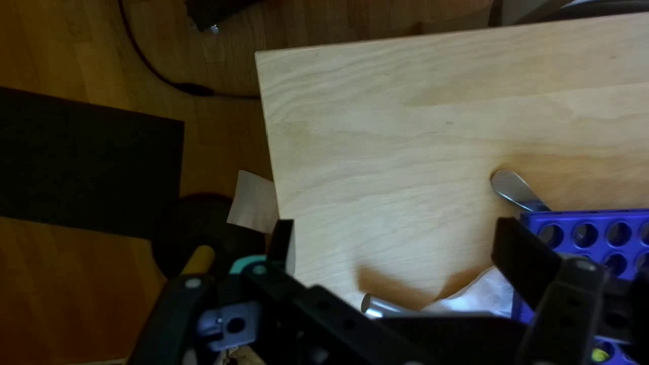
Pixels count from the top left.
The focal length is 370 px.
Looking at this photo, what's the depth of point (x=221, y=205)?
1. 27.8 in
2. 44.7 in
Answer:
2.
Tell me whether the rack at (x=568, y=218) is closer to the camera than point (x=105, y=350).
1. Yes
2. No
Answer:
1.
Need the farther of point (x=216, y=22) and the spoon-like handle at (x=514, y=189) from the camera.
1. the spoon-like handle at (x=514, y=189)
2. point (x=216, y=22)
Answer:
2.
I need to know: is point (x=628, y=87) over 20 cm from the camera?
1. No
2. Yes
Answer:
2.
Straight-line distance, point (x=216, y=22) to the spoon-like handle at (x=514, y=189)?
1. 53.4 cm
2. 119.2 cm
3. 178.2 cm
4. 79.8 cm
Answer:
4.
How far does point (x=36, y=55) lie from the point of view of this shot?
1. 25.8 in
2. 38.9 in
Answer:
2.
